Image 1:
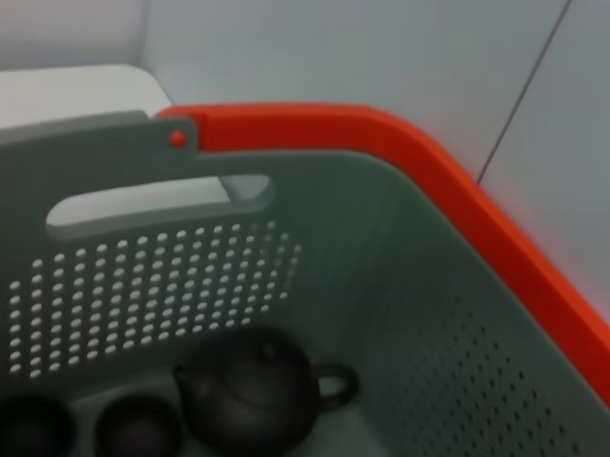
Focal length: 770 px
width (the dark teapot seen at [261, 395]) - 72 millimetres
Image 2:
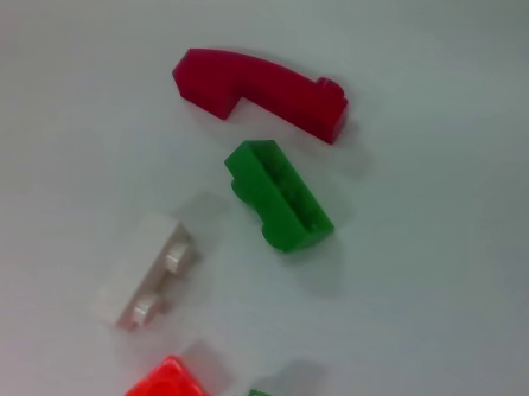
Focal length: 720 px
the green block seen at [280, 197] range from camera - 192 millimetres
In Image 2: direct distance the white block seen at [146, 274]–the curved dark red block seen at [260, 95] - 60 millimetres
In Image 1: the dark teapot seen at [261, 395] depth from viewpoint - 423 millimetres
